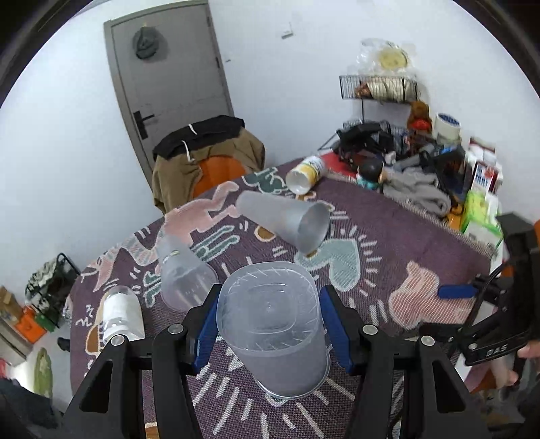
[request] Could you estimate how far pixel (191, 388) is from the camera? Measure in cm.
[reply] 19.6cm
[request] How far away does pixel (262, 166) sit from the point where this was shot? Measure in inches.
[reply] 43.5in
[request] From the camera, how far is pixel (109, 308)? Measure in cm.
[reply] 23.3cm
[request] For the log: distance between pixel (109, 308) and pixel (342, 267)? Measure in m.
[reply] 0.374m
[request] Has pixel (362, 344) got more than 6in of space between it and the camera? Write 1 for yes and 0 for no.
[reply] 0
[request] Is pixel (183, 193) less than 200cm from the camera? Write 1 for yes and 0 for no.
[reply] 1
